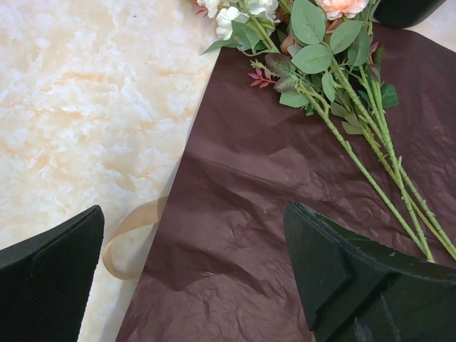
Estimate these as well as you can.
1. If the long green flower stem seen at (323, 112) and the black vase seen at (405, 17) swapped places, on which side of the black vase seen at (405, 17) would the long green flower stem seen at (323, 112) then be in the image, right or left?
Right
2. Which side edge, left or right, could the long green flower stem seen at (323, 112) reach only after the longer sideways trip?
Left
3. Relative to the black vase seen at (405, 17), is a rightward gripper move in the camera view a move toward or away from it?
Toward
